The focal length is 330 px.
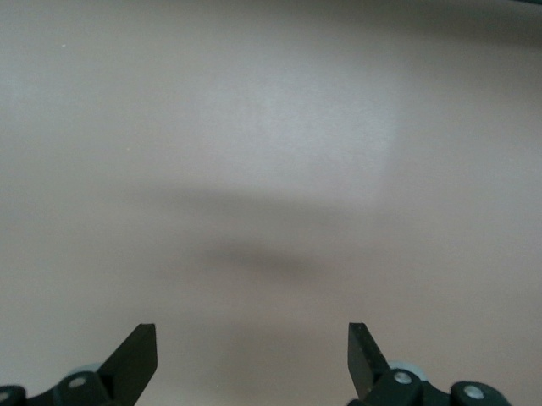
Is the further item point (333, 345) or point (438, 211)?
point (333, 345)

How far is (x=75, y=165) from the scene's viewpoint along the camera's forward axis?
1.628 feet

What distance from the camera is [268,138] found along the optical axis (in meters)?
0.486

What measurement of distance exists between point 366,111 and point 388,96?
0.037 meters

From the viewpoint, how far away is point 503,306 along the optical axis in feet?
1.695

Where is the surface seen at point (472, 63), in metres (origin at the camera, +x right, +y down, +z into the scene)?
(0.284, -0.206, 0.465)

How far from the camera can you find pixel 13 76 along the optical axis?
478 millimetres

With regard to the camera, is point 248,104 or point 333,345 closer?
point 248,104

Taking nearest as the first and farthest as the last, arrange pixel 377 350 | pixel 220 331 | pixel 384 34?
pixel 377 350, pixel 384 34, pixel 220 331

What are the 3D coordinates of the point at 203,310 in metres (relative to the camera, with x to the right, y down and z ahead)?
(-0.112, 0.167, 0.525)

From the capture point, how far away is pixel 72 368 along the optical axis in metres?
0.544

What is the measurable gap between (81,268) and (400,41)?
0.593 m

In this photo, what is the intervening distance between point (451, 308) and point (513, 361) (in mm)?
140

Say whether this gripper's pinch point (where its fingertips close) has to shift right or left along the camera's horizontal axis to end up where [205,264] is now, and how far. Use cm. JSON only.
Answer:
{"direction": "left", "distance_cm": 9.7}

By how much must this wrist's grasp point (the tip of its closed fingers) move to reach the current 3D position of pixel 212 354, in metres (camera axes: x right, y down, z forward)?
(-0.089, 0.181, 0.371)

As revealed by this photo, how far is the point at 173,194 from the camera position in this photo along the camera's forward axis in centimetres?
50.1

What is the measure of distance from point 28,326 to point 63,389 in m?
0.568

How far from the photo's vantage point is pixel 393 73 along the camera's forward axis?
1.539ft

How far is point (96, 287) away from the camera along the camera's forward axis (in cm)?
52.4

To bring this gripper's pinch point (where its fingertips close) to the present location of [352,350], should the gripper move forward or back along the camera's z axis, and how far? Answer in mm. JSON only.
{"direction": "back", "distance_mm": 25}

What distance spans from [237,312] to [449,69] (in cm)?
48.3

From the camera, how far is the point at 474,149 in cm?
48.3

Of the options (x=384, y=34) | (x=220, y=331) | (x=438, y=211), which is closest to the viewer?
(x=384, y=34)

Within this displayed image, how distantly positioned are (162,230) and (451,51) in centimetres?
50.1

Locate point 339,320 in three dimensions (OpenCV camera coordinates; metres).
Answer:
(0.105, 0.182, 0.523)

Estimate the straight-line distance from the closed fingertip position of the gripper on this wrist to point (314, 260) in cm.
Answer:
35.5

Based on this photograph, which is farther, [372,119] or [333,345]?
[333,345]
